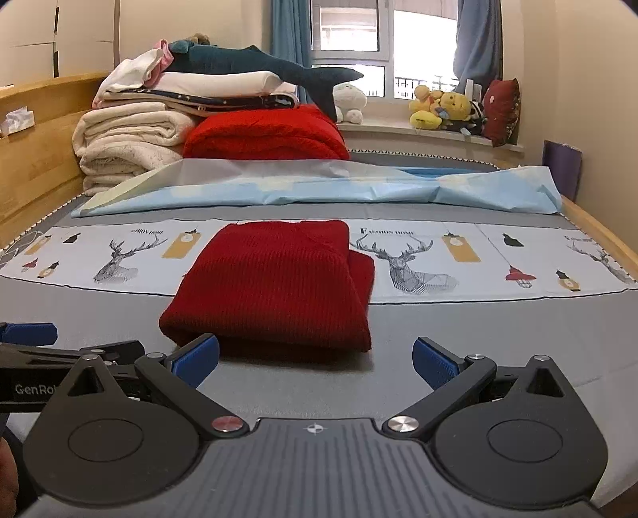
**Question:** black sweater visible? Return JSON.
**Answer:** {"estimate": false}

**Question:** Point to the sweater. Return JSON.
**Answer:** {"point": [275, 283]}

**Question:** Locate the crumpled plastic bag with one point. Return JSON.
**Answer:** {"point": null}

**Question:** Camera-to-point at [325, 228] range? Report lengths in cm. Return JSON.
**Answer:** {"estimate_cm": 52.0}

